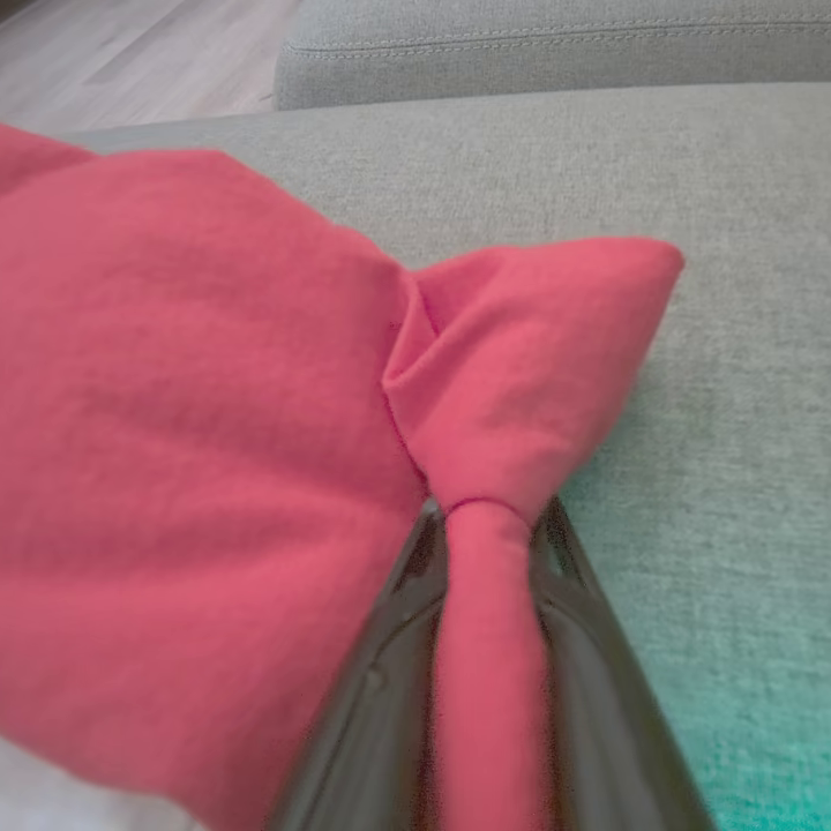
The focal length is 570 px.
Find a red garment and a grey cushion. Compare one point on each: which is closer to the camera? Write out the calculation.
Red garment: pixel (90, 356), depth ≈ 9.2 cm
Grey cushion: pixel (372, 50), depth ≈ 38.3 cm
Comparison: 9.2 < 38.3
Closer to the camera: red garment
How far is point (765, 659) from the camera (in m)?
0.086
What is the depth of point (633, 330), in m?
0.098
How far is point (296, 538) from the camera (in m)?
0.090
